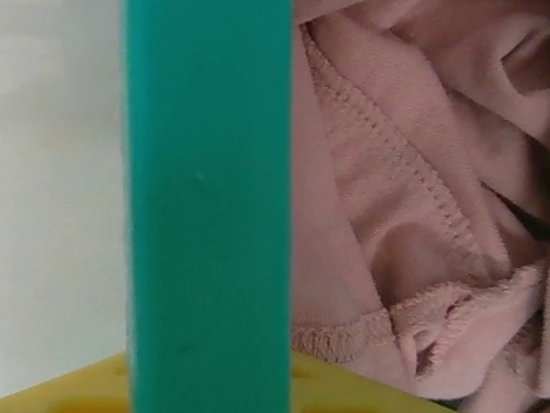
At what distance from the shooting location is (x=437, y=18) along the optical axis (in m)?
0.143

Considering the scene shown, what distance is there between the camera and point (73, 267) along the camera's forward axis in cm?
14.1

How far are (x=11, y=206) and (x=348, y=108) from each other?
0.289 feet

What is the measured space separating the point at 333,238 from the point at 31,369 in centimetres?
8.8

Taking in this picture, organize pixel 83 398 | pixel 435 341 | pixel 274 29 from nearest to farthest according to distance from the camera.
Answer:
pixel 274 29
pixel 83 398
pixel 435 341

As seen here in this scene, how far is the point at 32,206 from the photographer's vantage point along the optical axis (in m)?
0.135

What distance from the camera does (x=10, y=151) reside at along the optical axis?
0.427 ft

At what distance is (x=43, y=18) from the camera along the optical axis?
0.128 metres

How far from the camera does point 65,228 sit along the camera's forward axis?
13.9 centimetres

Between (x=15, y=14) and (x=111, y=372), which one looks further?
(x=15, y=14)

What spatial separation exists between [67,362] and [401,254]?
93 millimetres

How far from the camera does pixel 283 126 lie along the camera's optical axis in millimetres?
48

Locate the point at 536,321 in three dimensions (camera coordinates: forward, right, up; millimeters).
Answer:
(155, 69, -30)

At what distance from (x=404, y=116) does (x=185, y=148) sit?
0.099m

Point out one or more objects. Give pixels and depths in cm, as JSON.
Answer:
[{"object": "dusty-pink garment", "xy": [433, 118], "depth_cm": 13.7}, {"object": "teal basket", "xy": [207, 118], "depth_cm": 4.7}]

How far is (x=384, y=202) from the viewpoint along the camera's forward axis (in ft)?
0.457

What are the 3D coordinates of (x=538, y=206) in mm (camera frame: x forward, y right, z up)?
(154, 69, 0)

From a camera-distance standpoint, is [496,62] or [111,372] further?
[496,62]
